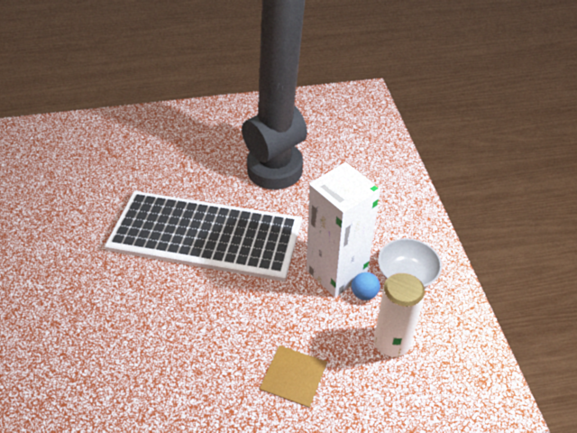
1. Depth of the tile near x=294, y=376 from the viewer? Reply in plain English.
The depth is 867 mm.
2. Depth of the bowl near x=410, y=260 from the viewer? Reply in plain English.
The depth is 1005 mm.
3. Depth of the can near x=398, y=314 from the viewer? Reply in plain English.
The depth is 809 mm.
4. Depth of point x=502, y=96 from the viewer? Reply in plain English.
The depth is 2370 mm.
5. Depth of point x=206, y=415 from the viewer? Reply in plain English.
The depth is 830 mm.
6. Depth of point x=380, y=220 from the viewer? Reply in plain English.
The depth is 1069 mm.
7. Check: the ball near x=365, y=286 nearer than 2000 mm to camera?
yes
